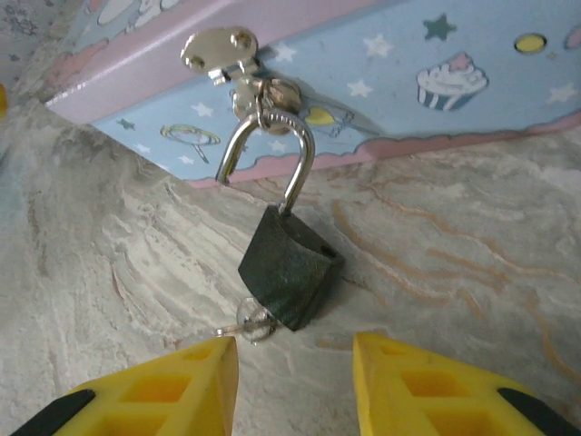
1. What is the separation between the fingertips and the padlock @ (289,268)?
My estimate: 25 mm.
